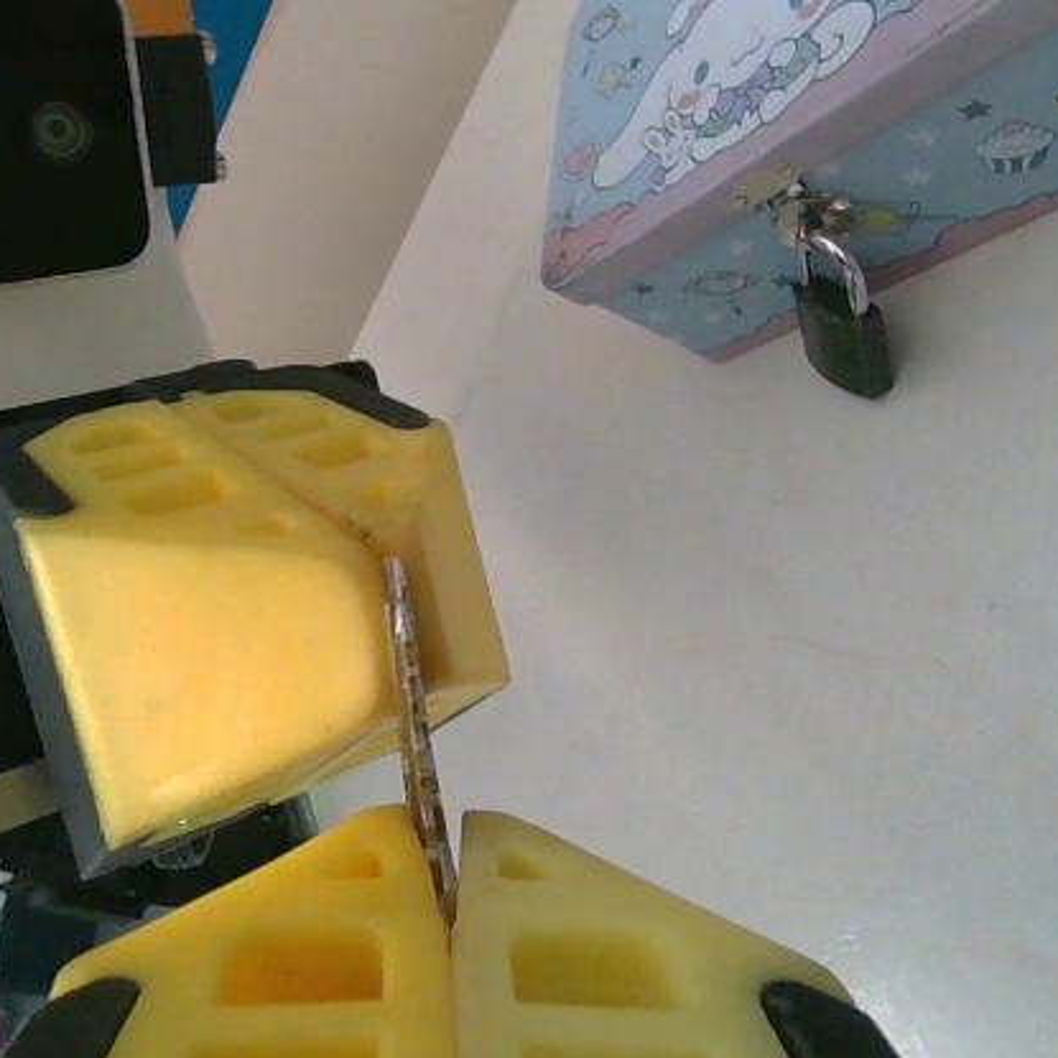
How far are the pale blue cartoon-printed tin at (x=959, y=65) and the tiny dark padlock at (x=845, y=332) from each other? About 0.077 m
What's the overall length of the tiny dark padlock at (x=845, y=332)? About 0.050 m
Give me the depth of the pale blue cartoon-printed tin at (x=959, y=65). About 0.221 m
